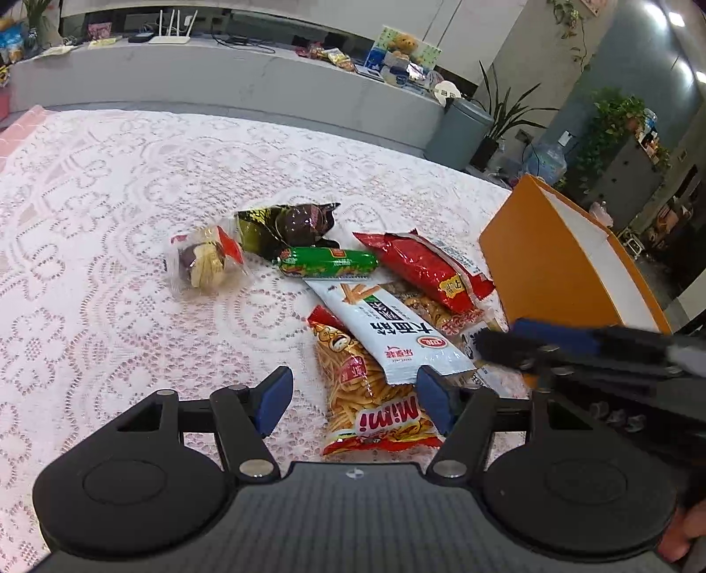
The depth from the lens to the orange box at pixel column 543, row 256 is 30cm.
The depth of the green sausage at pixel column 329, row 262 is 27cm.
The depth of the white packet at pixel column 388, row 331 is 20cm.
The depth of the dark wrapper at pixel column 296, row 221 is 27cm.
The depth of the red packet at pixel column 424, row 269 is 27cm.
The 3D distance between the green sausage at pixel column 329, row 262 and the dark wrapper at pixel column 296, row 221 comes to 5cm.
